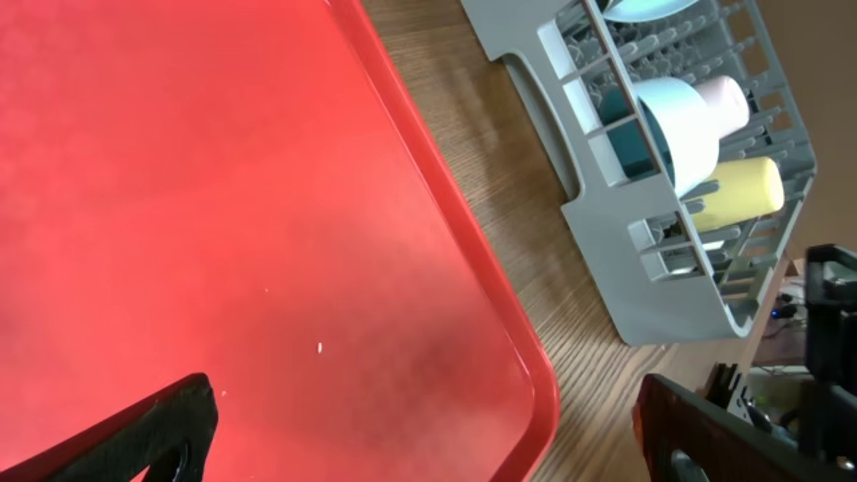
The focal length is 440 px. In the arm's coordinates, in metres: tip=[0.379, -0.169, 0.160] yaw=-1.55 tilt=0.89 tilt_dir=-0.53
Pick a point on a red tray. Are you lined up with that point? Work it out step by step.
Red tray: pixel (245, 245)
Spot straight below the gripper: (253, 372)
Gap right in the image ≈ -0.013 m
Gap up in the image ≈ 0.069 m
Image right, in the arm's axes = (cos(yaw), sin(yaw)) = (cos(-1.55), sin(-1.55)) = (0.021, -1.000)
Image up, in the arm's axes = (-sin(yaw), cos(yaw)) = (1.000, 0.021)
Move = gap right × image right + gap up × image up = -0.013 × (0.021, -1.000) + 0.069 × (1.000, 0.021) = (0.069, 0.014) m
Target = tip + move = (0.379, -0.169) + (0.069, 0.014) = (0.448, -0.155) m
Distance to move = √(0.069² + 0.014²) = 0.070 m
Lined up (within 0.02 m)? 0.070 ≥ 0.02, so no
